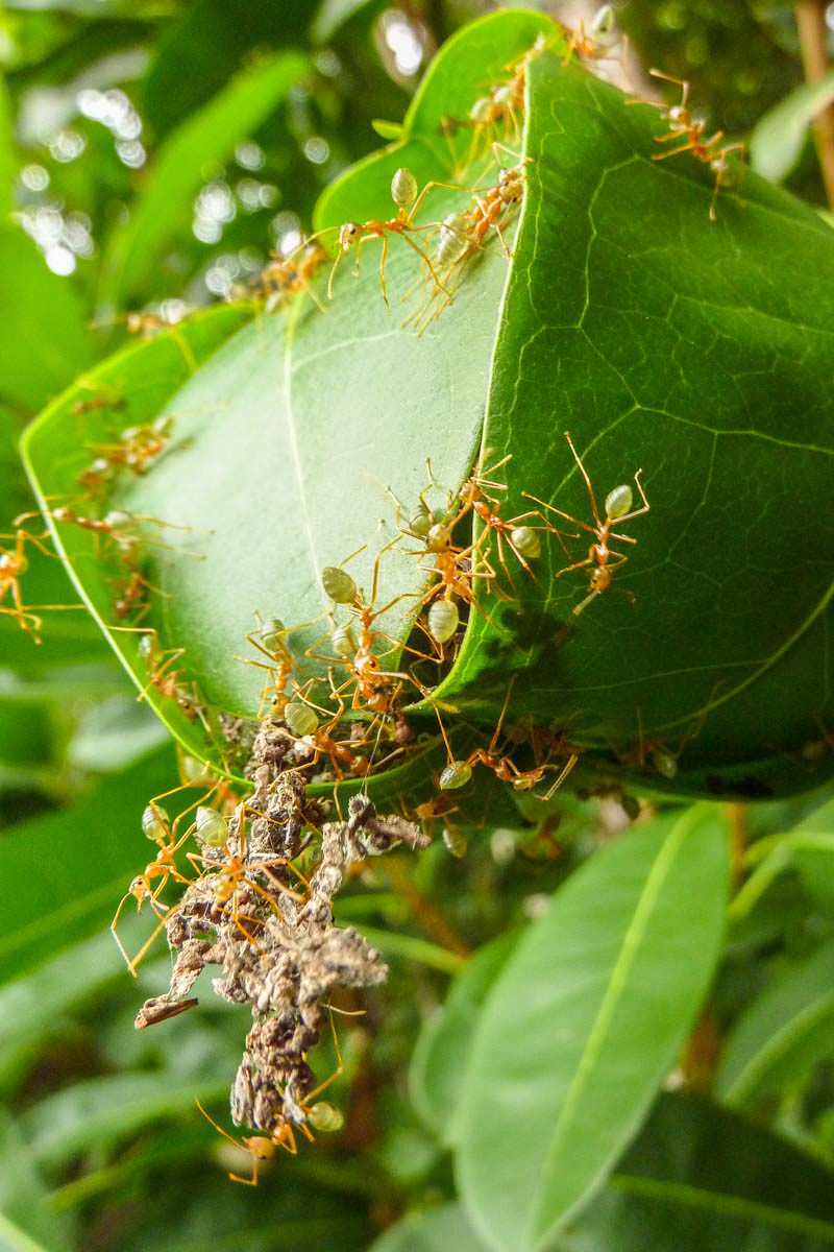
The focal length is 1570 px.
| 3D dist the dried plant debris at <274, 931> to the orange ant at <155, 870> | 0.7 in |
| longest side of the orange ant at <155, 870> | 0.5 in |
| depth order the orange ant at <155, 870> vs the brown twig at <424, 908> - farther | the brown twig |
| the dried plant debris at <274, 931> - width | 0.5 in |
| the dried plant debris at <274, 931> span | 1.0 in |
